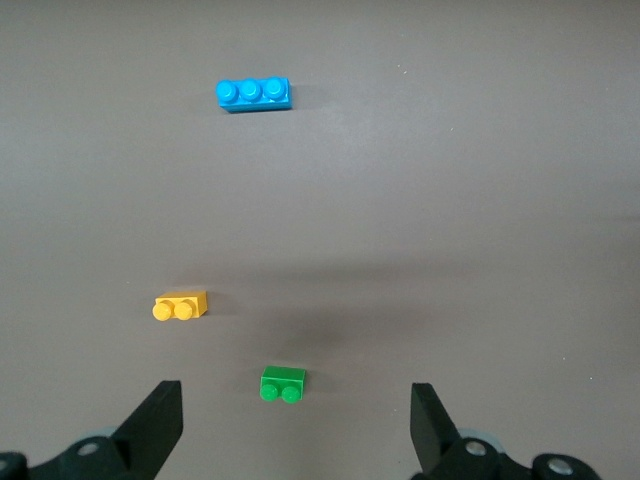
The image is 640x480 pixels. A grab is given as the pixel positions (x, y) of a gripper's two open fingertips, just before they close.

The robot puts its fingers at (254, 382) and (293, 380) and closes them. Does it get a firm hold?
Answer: No

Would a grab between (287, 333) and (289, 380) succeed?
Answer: No

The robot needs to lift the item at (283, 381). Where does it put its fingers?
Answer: [[281, 360], [282, 402]]

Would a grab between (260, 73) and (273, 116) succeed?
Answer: Yes

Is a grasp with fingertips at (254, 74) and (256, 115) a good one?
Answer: Yes

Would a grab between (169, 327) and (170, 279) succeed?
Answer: Yes

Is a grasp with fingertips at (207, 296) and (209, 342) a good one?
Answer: No

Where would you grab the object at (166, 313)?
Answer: [[181, 322], [182, 284]]

